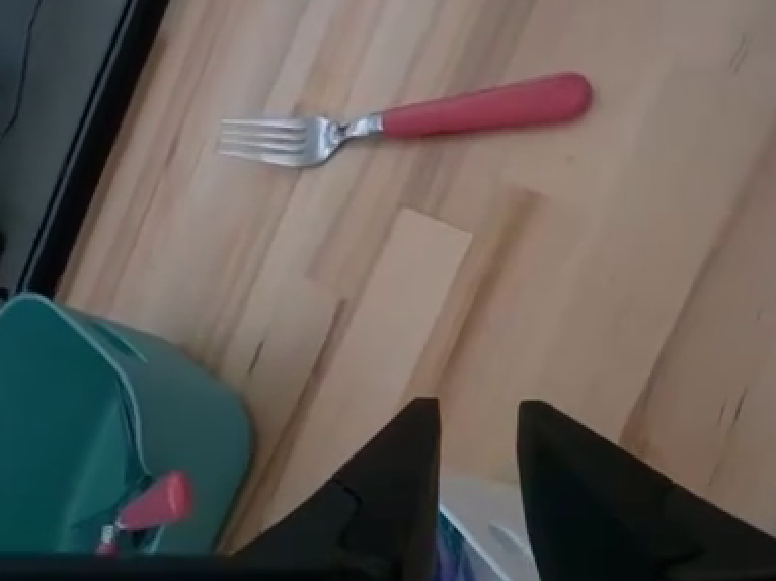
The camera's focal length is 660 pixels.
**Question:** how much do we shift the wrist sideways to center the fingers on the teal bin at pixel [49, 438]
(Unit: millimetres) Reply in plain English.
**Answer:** Laterally, the teal bin at pixel [49, 438] lies away from the gripper tips by 230 millimetres to the left.

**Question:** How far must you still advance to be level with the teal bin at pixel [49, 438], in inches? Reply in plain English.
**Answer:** The teal bin at pixel [49, 438] lies ahead of the gripper tips, along the gripper axis, by 9.2 inches.

